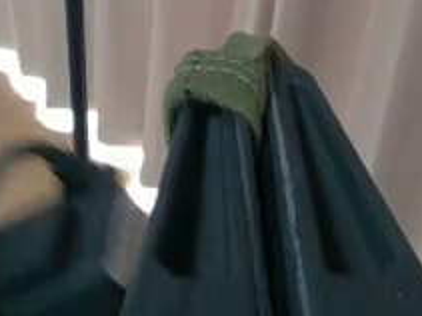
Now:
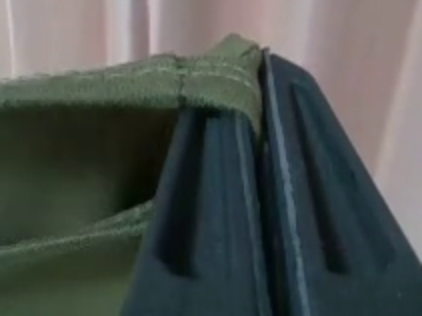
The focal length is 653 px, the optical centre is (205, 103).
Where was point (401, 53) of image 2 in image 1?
out of view
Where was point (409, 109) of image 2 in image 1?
out of view
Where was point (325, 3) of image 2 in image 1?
out of view
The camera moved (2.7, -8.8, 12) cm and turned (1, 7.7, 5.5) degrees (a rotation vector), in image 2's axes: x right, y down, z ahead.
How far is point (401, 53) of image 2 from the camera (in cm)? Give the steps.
Same point in image 1: out of view, so can't triangulate
Depth by eye ≈ 58.6 cm
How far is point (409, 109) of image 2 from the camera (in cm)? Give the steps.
Same point in image 1: out of view, so can't triangulate
Depth by eye ≈ 62.2 cm
